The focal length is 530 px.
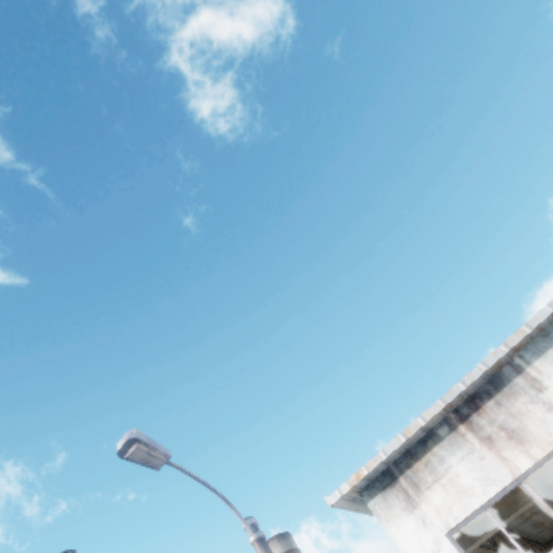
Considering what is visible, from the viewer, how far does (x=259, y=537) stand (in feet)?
27.8

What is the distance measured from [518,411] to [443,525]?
9.26 feet

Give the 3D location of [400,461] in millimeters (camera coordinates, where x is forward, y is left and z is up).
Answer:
(12295, -2787, -4364)

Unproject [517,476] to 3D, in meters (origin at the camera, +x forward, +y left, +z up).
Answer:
(10.92, -4.72, -4.10)

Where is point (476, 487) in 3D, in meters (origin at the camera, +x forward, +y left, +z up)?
(11.20, -4.09, -4.46)

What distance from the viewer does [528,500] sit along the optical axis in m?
13.2

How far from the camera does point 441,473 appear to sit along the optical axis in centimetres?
1170

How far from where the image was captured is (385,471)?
12367 mm

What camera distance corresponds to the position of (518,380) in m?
11.8

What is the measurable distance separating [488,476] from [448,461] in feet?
2.76

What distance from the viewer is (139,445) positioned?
26.0 ft

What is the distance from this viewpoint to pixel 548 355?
1172cm

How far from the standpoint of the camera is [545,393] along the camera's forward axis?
11.4 meters

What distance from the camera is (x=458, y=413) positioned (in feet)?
39.8

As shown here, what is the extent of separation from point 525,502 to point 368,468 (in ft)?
13.5
